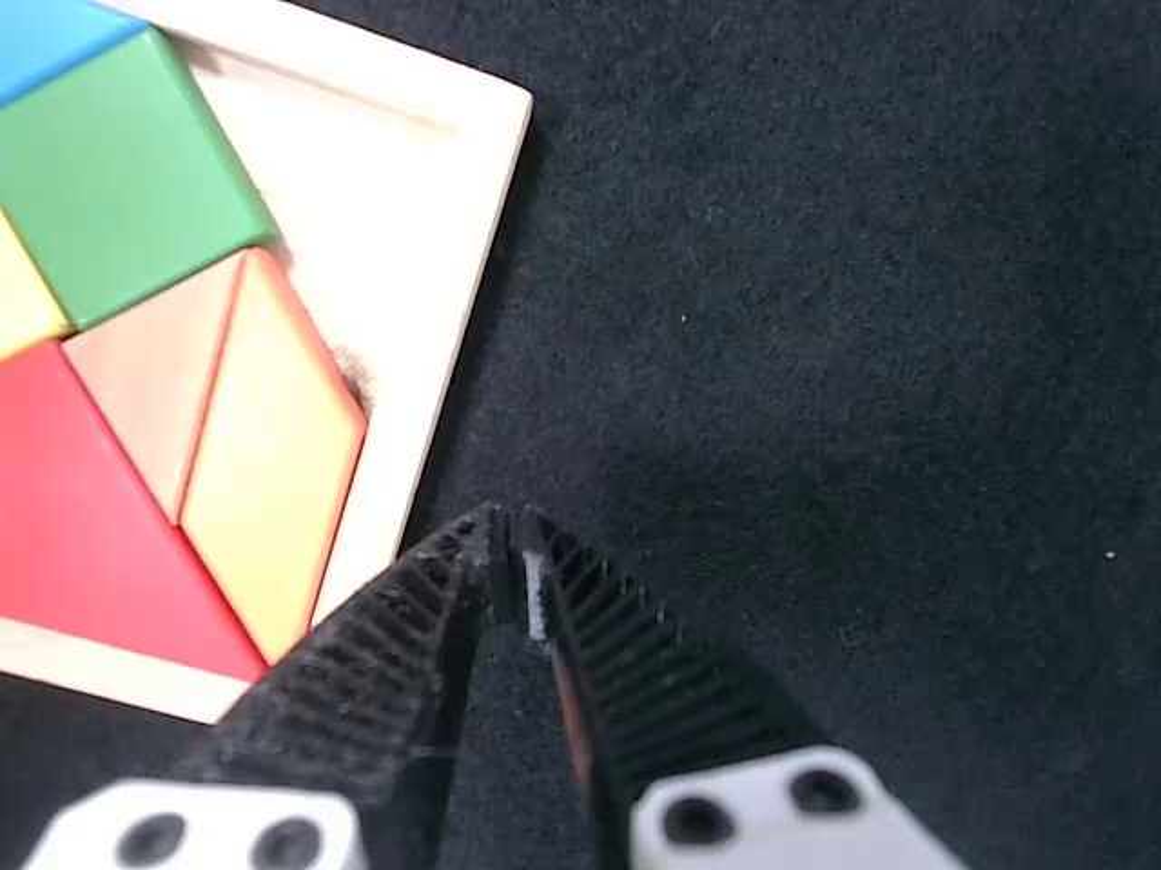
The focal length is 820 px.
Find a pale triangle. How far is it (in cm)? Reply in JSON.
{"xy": [153, 374], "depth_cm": 13.8}
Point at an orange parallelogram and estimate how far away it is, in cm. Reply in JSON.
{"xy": [274, 454], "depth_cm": 14.1}
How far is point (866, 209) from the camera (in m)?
0.152
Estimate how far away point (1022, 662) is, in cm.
16.6
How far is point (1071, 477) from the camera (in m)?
0.162
